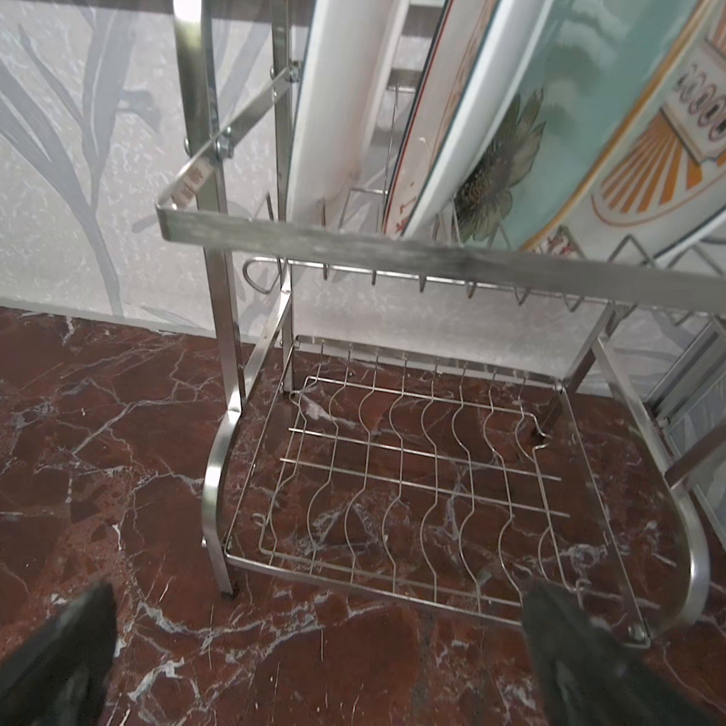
[request] what's the forward distance to the plate at x=356, y=28 from the fingertips along the gripper's pointing direction
Answer in cm. Round it.
[reply] 11 cm.
[request] Are my fingertips within 20 cm of the dish rack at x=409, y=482? Answer yes or no.
[reply] No.
[request] Which way and how far, horizontally and vertically, to line the fingers up with the plate at x=356, y=28 in cm? Round it.
[reply] Right: 1 cm, up: 12 cm.
